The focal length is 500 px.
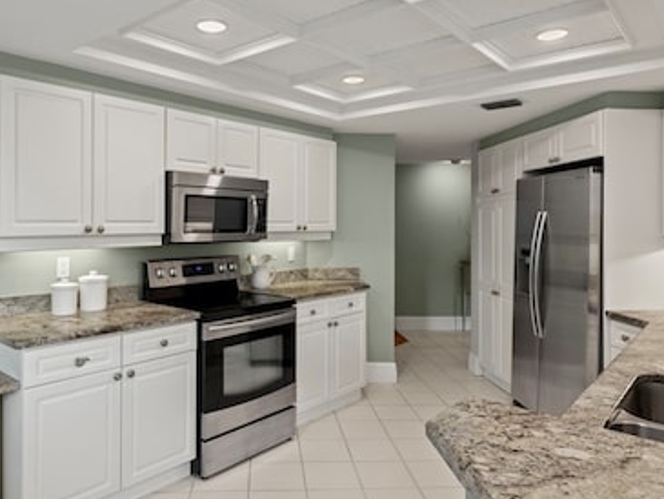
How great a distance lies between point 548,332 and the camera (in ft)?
12.1

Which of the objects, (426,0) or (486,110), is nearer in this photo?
(426,0)

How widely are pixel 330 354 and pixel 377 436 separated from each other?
0.68 m

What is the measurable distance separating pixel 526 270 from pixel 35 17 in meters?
3.48

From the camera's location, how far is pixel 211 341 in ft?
9.55

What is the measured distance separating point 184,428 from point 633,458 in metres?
2.43

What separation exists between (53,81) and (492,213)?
3674mm

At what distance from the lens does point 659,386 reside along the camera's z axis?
6.17 ft

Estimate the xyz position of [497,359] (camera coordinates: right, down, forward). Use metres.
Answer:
(1.44, 0.96, 4.66)

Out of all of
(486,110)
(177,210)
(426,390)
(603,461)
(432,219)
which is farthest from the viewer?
(432,219)

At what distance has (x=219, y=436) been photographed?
2.98 m

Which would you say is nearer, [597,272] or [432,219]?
[597,272]

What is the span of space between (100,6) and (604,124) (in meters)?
3.02

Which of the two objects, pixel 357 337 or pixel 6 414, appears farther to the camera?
pixel 357 337

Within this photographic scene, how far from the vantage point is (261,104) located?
11.6 ft

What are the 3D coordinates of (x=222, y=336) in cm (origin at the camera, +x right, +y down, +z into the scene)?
(-66, 51, 297)

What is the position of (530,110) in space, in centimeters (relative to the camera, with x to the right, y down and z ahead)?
(143, -103, 378)

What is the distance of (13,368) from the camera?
2218 millimetres

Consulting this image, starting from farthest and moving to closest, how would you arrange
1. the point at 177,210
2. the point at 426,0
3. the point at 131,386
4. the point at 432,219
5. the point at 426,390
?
the point at 432,219, the point at 426,390, the point at 177,210, the point at 131,386, the point at 426,0

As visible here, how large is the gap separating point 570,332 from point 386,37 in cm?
228

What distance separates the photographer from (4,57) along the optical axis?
2.38 metres

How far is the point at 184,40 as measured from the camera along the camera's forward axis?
8.66 feet

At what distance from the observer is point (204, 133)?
3.30 metres
